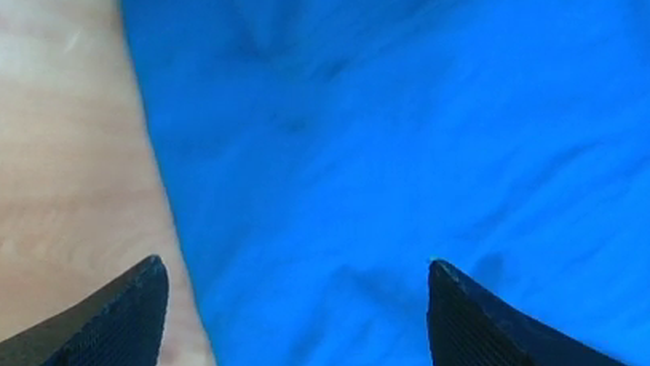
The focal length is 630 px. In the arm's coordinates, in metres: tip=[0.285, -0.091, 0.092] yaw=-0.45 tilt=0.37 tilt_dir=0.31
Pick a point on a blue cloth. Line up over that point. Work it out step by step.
Blue cloth: pixel (465, 34)
Where the gripper would land: (233, 121)
Gap right in the picture ≈ 0.082 m
Gap up in the picture ≈ 0.024 m
Picture right, in the arm's axes = (cos(yaw), sin(yaw)) = (cos(-0.45), sin(-0.45)) = (0.900, -0.435)
Picture up, in the arm's axes = (-sin(yaw), cos(yaw)) = (0.435, 0.900)
Move = gap right · picture right + gap up · picture up = 0.082 · (0.900, -0.435) + 0.024 · (0.435, 0.900) = (0.084, -0.014) m
Goal = tip + move = (0.285, -0.091) + (0.084, -0.014) = (0.369, -0.105) m
Length of the move = √(0.084² + (-0.014)²) = 0.085 m
Lined up already (within 0.02 m)? 0.085 ≥ 0.02, so no
